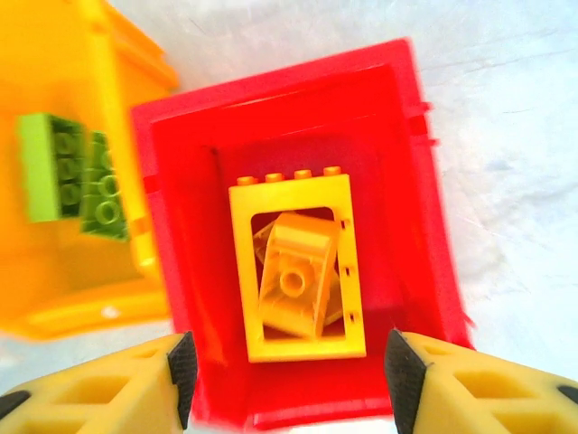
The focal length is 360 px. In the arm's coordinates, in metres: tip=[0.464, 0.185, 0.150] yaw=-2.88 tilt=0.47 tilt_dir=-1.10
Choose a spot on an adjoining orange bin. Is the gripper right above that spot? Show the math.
Adjoining orange bin: pixel (113, 81)
Where the gripper would land: (307, 289)
Error right in the picture ≈ -0.081 m
Error up in the picture ≈ 0.095 m
Picture right, in the arm's axes = (cos(yaw), sin(yaw)) = (cos(-2.88), sin(-2.88)) = (-0.966, -0.259)
Picture up, in the arm's axes = (-sin(yaw), cos(yaw)) = (0.259, -0.966)
Move = error right · picture right + error up · picture up = -0.081 · (-0.966, -0.259) + 0.095 · (0.259, -0.966) = (0.103, -0.071) m
New position = tip + move = (0.464, 0.185) + (0.103, -0.071) = (0.567, 0.114) m
Distance to move = √(0.103² + (-0.071)²) = 0.125 m
Lined up (within 0.02 m)? 0.125 ≥ 0.02, so no
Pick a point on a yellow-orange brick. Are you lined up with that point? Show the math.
Yellow-orange brick: pixel (293, 271)
Where the gripper would land: (307, 289)
Error right in the picture ≈ -0.007 m
Error up in the picture ≈ 0.009 m
Picture right, in the arm's axes = (cos(yaw), sin(yaw)) = (cos(-2.88), sin(-2.88)) = (-0.966, -0.259)
Picture up, in the arm's axes = (-sin(yaw), cos(yaw)) = (0.259, -0.966)
Move = error right · picture right + error up · picture up = -0.007 · (-0.966, -0.259) + 0.009 · (0.259, -0.966) = (0.009, -0.007) m
New position = tip + move = (0.464, 0.185) + (0.009, -0.007) = (0.473, 0.178) m
Distance to move = √(0.009² + (-0.007)²) = 0.011 m
Lined up (within 0.02 m)? 0.011 < 0.02, so yes
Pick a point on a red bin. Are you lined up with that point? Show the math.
Red bin: pixel (420, 181)
Where the gripper would land: (307, 289)
Error right in the picture ≈ 0.046 m
Error up in the picture ≈ 0.049 m
Picture right, in the arm's axes = (cos(yaw), sin(yaw)) = (cos(-2.88), sin(-2.88)) = (-0.966, -0.259)
Picture up, in the arm's axes = (-sin(yaw), cos(yaw)) = (0.259, -0.966)
Move = error right · picture right + error up · picture up = 0.046 · (-0.966, -0.259) + 0.049 · (0.259, -0.966) = (-0.032, -0.059) m
New position = tip + move = (0.464, 0.185) + (-0.032, -0.059) = (0.432, 0.126) m
Distance to move = √((-0.032)² + (-0.059)²) = 0.067 m
Lined up (within 0.02 m)? 0.067 ≥ 0.02, so no
